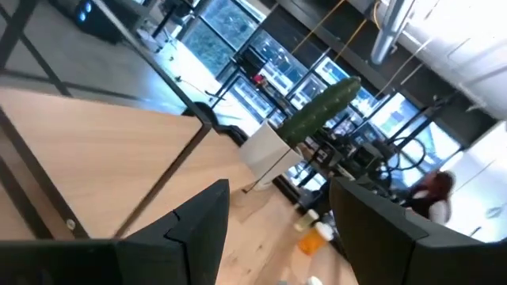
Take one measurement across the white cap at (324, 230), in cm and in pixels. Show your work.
Actual span ≈ 4.3 cm
Endpoints: (319, 222), (331, 239)
Span in pixels = sqrt((331 - 319)^2 + (239 - 222)^2) = 21 px
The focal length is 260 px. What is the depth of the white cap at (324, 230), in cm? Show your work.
Depth = focal length * actual span / span in pixels = 260 * 4.3 / 21 = 53.2 cm
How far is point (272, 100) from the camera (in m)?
4.298
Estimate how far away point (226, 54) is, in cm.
441.8
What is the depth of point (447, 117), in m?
3.923
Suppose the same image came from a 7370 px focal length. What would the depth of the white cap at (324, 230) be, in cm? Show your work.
Depth = focal length * actual span / span in pixels = 7370 * 4.3 / 21 = 1509.1 cm
